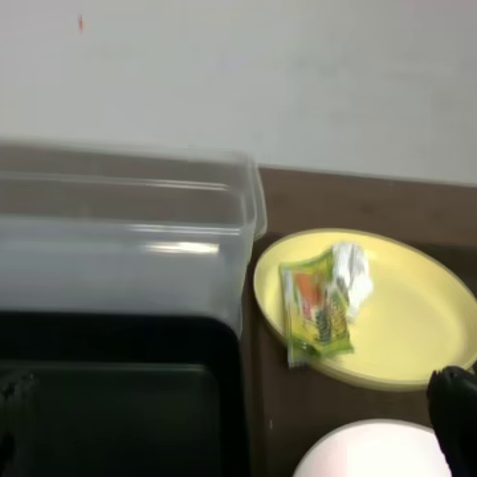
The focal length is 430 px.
Determine how far the end effector tips are from the crumpled white tissue located at [350, 276]. Answer: Close to 0.284 m.
What about the small green-and-orange snack wrapper located at [317, 308], within 0.11 m of the jaw tips? Yes or no? Answer: no
